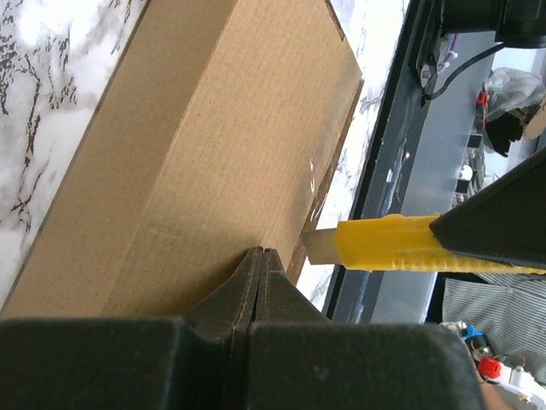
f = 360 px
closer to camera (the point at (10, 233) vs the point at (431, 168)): point at (10, 233)
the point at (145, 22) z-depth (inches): 5
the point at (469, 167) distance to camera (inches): 34
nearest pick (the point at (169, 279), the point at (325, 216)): point at (169, 279)
